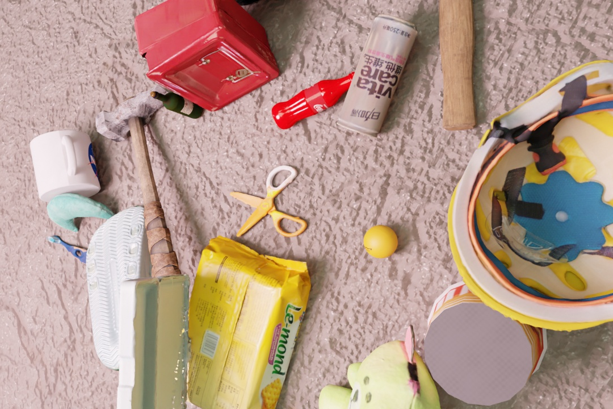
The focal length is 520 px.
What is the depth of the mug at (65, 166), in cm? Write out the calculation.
Edge pixels: (60, 130), (72, 193)
Physical size ~ 10.1 cm
Size in pixels = sqrt((72 - 60)**2 + (193 - 130)**2) = 64 px
Depth = focal length * physical size / size in pixels = 520 * 10.1 / 64 = 82.1 cm
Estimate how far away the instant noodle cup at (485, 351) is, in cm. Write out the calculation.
Edge pixels: (431, 307), (537, 369)
Physical size ~ 12.5 cm
Size in pixels = sqrt((537 - 431)**2 + (369 - 307)**2) = 123 px
Depth = focal length * physical size / size in pixels = 520 * 12.5 / 123 = 52.8 cm
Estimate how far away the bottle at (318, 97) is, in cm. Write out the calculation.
Edge pixels: (272, 116), (354, 73)
Physical size ~ 11.9 cm
Size in pixels = sqrt((354 - 272)**2 + (116 - 73)**2) = 93 px
Depth = focal length * physical size / size in pixels = 520 * 11.9 / 93 = 66.5 cm
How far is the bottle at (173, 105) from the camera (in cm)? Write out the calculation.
Edge pixels: (151, 91), (201, 115)
Physical size ~ 7.8 cm
Size in pixels = sqrt((201 - 151)**2 + (115 - 91)**2) = 55 px
Depth = focal length * physical size / size in pixels = 520 * 7.8 / 55 = 73.7 cm
